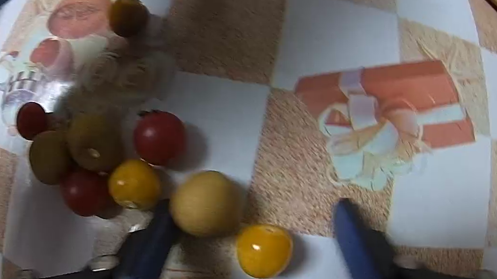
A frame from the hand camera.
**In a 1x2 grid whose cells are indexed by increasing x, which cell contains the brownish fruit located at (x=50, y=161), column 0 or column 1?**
column 0

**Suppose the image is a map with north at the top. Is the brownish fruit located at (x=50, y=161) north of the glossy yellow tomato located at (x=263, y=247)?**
yes

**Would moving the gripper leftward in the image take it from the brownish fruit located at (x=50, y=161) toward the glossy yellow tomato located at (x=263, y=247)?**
no

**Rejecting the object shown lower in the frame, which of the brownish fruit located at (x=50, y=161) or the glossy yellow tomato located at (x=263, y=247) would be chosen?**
the brownish fruit

